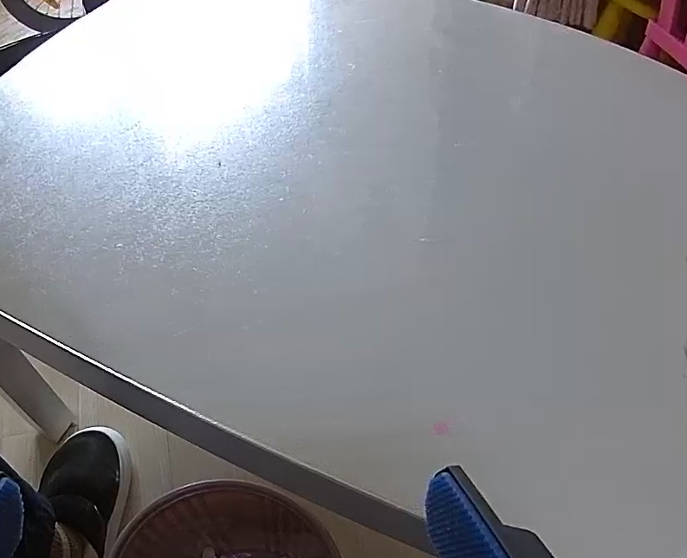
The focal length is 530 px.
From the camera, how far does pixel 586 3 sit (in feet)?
4.018

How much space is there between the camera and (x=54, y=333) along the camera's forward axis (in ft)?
0.822

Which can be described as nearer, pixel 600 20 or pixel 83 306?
pixel 83 306

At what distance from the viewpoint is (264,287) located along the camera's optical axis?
0.274 metres

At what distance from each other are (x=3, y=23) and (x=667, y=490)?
7.705 feet

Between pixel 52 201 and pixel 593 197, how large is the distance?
36.3 centimetres

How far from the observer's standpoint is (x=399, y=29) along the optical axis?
0.474 m

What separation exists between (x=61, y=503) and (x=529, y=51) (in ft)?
2.303

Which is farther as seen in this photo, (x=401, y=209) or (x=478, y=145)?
(x=478, y=145)

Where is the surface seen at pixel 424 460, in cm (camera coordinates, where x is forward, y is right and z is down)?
(21.9, 3.7, 7.6)

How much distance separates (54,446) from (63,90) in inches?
20.19

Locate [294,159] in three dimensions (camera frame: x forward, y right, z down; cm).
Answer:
(34.0, -2.9, -7.7)

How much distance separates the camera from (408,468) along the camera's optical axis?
21.6cm

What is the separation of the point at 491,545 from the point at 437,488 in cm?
2.5

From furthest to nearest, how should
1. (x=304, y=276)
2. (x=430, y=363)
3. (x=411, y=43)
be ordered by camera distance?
1. (x=411, y=43)
2. (x=304, y=276)
3. (x=430, y=363)

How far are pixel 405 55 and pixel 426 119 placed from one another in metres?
0.100

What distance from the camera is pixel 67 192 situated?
32.2 centimetres

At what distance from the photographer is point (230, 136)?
1.168 feet

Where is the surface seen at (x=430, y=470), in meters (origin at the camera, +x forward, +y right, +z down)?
(0.216, 0.039, 0.079)

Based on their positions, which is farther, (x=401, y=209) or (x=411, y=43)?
(x=411, y=43)

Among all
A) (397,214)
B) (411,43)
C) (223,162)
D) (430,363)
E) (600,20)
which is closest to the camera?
(430,363)

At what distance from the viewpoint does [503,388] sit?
24.2 centimetres

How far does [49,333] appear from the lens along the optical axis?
250mm
